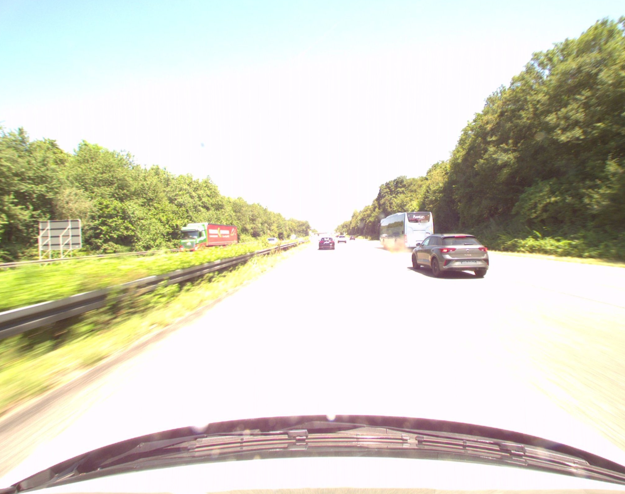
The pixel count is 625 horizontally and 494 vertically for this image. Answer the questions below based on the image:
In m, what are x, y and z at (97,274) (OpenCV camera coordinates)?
(-3.36, 0.41, 4.86)

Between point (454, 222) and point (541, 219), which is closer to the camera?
point (541, 219)

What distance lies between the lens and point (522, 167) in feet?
88.5

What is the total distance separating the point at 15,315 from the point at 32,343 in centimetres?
73

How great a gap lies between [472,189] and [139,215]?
44.9m

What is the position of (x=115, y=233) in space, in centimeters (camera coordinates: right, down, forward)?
(-2485, -178, 3891)

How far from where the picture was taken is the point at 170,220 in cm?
5150

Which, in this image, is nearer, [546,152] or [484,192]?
[546,152]

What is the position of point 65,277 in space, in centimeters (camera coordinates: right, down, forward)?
(-402, 48, 510)

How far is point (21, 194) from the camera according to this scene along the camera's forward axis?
120 feet

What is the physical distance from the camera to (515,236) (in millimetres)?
25098

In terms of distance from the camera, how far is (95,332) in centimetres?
483

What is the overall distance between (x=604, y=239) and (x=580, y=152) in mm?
12271

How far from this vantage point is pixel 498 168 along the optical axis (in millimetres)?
29322

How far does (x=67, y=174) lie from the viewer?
37.9 m

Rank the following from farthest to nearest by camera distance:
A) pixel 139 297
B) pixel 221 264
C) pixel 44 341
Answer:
pixel 221 264 > pixel 139 297 > pixel 44 341

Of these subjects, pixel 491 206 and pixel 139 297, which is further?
pixel 491 206

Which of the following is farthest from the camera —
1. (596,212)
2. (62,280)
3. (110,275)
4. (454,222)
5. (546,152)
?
(454,222)

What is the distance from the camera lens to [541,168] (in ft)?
80.8

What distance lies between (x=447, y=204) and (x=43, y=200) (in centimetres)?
4864

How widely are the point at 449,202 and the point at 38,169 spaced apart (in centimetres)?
4731

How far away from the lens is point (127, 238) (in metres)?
41.6

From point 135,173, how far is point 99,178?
10181 millimetres
